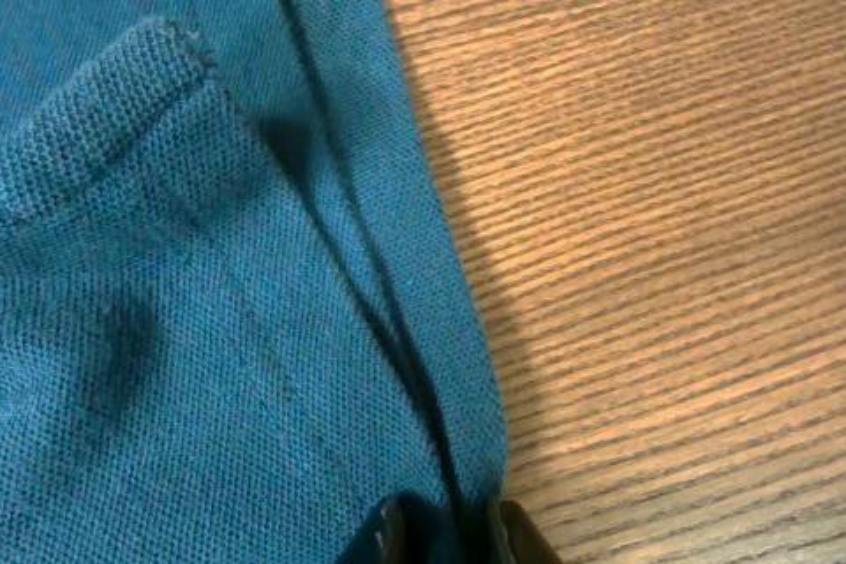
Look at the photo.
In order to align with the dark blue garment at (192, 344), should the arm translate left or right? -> Left.
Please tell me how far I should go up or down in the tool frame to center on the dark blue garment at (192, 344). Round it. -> Up by 2 cm.
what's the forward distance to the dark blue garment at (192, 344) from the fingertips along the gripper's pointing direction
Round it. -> About 2 cm.
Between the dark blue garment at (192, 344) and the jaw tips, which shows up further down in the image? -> The jaw tips.
